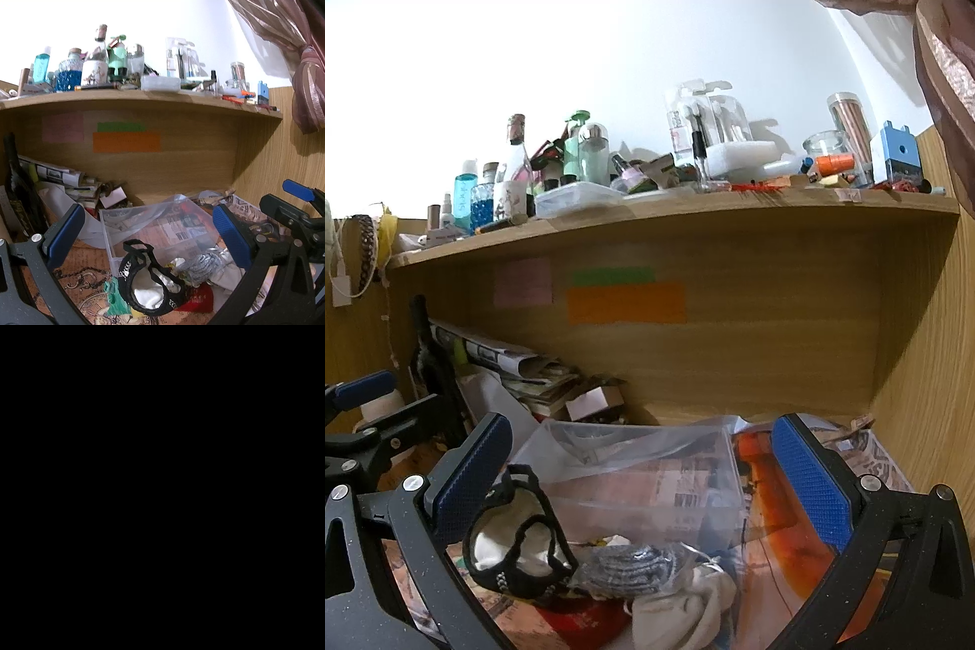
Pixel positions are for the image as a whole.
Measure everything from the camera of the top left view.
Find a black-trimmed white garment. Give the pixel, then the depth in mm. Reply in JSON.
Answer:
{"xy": [149, 283], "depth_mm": 183}

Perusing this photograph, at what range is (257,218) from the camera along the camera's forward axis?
17.35 inches

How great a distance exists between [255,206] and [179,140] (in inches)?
14.29

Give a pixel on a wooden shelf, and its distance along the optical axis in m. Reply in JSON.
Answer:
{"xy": [124, 100], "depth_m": 0.244}

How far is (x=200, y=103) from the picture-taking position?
0.263m

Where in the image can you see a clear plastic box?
(149, 225)

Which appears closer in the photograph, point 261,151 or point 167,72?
point 167,72

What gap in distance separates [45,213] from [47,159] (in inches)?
8.62

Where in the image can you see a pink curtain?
[311,75]

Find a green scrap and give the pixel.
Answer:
(116, 300)

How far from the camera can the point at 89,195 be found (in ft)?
1.120

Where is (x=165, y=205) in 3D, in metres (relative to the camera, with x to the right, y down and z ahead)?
(0.009, 0.120, 0.421)

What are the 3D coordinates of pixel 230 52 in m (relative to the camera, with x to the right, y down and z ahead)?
(0.297, -0.456, 0.477)

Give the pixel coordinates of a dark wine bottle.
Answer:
[16, 190]

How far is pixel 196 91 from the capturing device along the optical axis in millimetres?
263

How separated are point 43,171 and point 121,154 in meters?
0.241

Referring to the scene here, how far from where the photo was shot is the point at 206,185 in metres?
0.575

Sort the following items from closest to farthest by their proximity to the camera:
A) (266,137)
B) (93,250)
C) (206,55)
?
(93,250)
(266,137)
(206,55)

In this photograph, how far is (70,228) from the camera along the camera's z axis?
76 mm

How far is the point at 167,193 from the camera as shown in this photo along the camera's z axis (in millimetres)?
538

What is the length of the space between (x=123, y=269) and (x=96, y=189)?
0.250m

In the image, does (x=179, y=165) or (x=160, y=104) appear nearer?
(x=160, y=104)

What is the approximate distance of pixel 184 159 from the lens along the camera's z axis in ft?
1.711
